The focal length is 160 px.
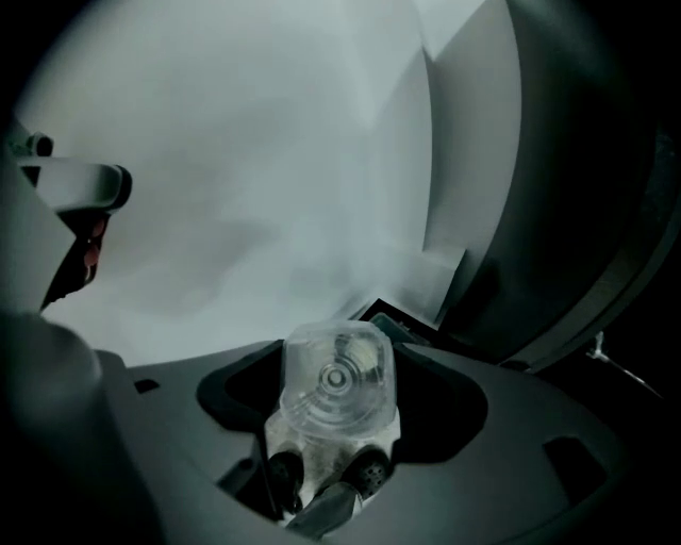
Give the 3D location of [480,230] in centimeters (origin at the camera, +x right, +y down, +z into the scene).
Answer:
(35.3, -9.2, 32.7)

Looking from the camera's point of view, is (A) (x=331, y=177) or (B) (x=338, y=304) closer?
(A) (x=331, y=177)

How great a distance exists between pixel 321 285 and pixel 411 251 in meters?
0.268

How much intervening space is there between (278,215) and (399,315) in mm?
561

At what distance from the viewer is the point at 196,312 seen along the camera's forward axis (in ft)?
0.688

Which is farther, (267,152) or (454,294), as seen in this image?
(454,294)

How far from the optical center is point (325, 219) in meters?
0.336

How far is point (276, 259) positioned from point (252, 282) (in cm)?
6.1

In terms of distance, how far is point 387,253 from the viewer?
1.645 feet

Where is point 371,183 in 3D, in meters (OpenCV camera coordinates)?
(0.080, -0.216, 0.386)

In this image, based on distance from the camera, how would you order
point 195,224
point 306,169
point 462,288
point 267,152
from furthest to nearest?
point 462,288 > point 306,169 > point 267,152 > point 195,224

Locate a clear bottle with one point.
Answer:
(335, 363)

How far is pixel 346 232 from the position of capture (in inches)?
15.57

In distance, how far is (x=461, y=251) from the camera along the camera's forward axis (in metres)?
0.388

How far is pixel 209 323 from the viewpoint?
23.0 cm

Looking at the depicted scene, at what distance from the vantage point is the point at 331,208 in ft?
1.102

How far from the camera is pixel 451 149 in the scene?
26.6 cm

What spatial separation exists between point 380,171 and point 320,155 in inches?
6.35
